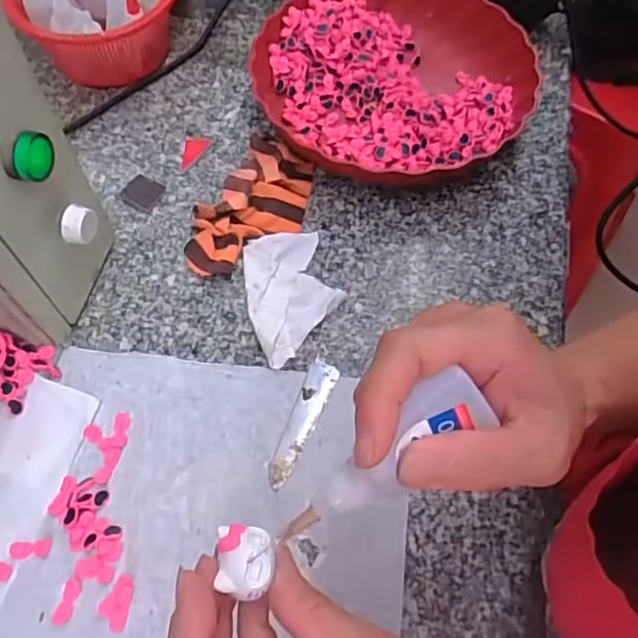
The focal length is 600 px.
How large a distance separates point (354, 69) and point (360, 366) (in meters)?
0.294

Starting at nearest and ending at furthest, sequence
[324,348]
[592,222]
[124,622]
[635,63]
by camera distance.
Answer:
[124,622], [324,348], [635,63], [592,222]

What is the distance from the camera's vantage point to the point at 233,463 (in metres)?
0.403

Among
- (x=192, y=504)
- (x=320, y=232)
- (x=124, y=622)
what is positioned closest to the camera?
(x=124, y=622)

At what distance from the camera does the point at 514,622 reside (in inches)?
14.13

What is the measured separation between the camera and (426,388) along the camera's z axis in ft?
0.676

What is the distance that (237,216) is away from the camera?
0.487 meters

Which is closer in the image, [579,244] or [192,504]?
[192,504]

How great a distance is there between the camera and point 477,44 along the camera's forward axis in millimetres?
568

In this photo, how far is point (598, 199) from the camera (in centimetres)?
109.4

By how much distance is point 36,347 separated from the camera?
0.423m

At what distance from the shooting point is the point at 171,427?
41.6 cm

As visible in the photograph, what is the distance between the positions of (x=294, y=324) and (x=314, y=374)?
4.3cm

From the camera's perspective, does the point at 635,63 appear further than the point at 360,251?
Yes

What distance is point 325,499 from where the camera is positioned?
39.2 centimetres

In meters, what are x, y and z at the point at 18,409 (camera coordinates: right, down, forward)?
(-0.199, 0.060, 0.398)

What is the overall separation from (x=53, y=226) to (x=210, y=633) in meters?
0.297

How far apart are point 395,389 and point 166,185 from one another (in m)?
0.377

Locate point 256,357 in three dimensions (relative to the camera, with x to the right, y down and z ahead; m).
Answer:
(-0.046, 0.028, 0.439)

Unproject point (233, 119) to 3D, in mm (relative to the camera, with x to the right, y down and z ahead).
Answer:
(-79, -185, 556)

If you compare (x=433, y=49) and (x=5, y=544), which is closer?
(x=5, y=544)

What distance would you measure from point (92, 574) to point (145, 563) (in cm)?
3.1

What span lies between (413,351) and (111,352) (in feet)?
0.987
